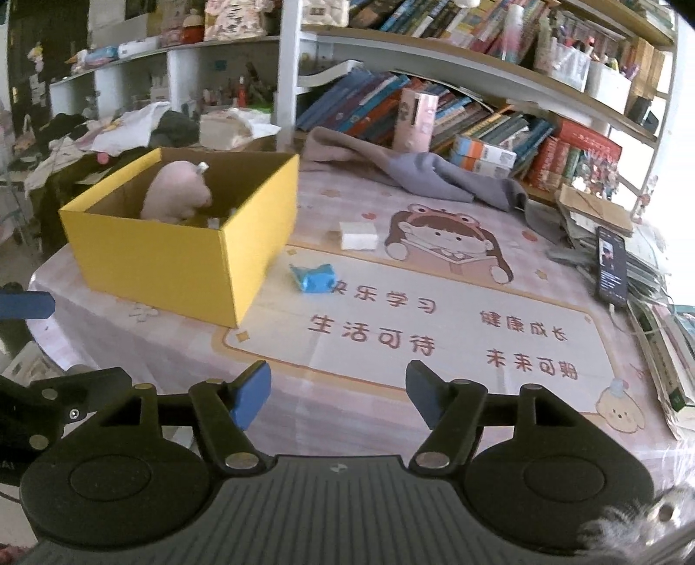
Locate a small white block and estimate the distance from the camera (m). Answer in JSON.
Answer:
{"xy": [357, 229], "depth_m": 0.444}

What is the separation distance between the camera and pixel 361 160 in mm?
645

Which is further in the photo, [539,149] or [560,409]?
[539,149]

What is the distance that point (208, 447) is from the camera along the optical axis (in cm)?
5.9

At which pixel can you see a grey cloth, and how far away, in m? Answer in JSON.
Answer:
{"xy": [434, 172], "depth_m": 0.611}

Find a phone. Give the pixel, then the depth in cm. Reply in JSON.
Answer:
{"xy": [611, 265], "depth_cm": 42.8}

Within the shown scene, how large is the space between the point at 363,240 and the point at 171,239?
0.259 m

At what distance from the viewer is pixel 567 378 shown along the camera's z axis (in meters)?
0.304

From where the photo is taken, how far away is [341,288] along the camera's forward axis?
38.6 cm

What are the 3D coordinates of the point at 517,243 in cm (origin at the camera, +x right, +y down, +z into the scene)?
(33.2, -8.5, 52.8)

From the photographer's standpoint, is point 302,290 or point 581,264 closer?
point 302,290

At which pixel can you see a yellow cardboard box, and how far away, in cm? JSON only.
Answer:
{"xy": [173, 265], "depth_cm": 27.7}

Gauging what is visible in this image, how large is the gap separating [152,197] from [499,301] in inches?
18.94

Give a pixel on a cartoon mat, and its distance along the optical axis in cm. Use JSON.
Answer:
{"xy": [434, 313], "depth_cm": 37.0}

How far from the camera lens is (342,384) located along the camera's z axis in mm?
288

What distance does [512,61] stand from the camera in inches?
19.90

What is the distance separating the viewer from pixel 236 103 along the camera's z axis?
0.823 metres

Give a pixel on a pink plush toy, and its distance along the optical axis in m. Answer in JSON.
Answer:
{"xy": [175, 198], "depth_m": 0.367}

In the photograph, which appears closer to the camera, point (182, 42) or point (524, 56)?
point (524, 56)

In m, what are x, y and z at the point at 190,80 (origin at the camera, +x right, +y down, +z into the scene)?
(-0.471, -0.673, 0.803)

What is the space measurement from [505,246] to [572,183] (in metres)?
0.356

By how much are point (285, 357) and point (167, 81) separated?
3.286ft

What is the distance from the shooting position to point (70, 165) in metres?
0.583
